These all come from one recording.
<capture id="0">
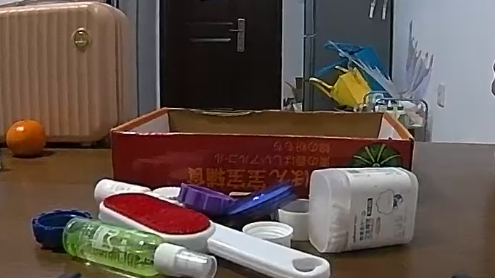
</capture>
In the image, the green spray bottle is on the left.
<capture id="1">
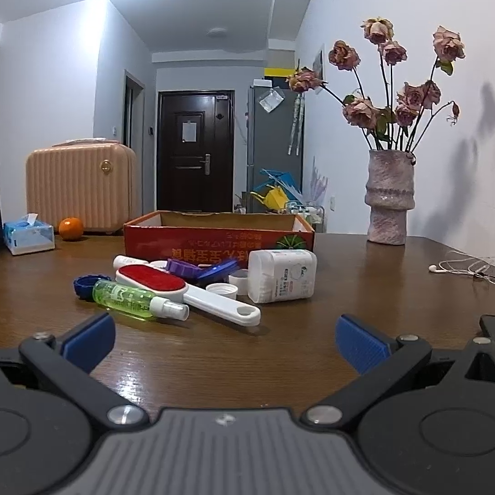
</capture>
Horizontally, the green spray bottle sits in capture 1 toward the left.
